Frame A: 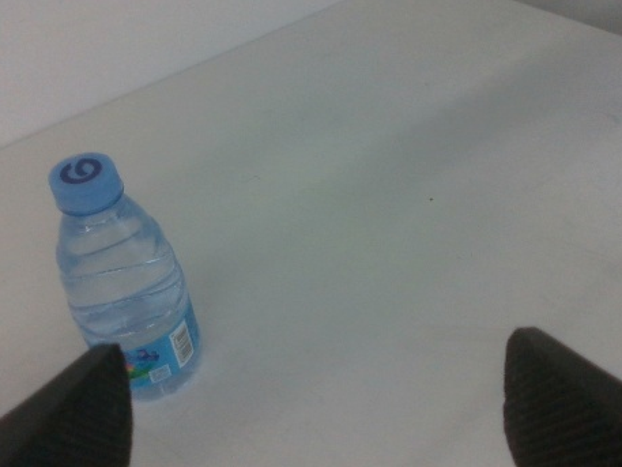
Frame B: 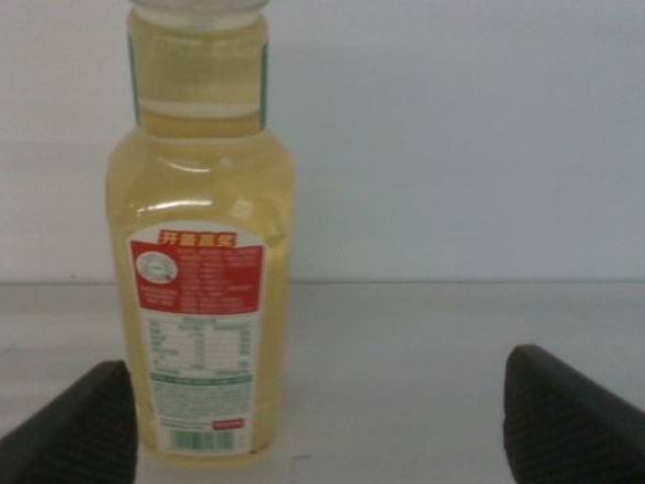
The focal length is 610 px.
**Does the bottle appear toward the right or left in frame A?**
left

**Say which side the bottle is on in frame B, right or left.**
left

